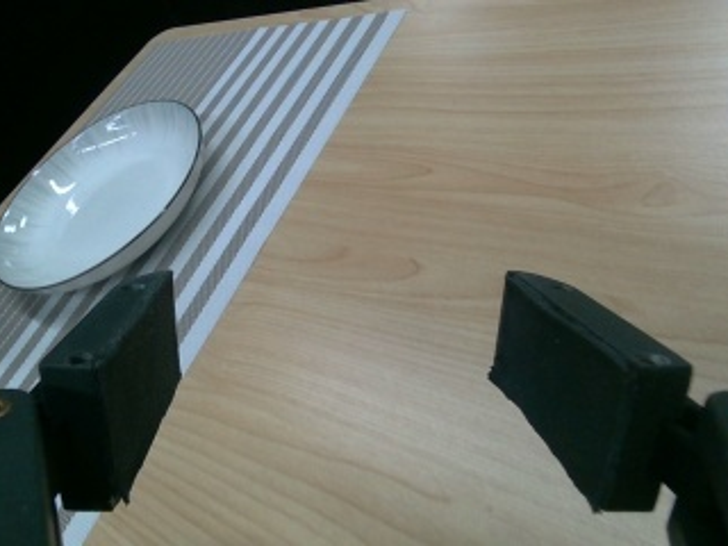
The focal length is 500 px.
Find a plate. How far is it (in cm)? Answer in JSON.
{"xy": [98, 201], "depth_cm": 39.6}
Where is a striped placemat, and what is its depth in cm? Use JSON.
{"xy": [269, 80], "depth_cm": 40.0}
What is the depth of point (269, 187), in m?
0.321
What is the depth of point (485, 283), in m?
0.221
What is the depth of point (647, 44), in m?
0.265
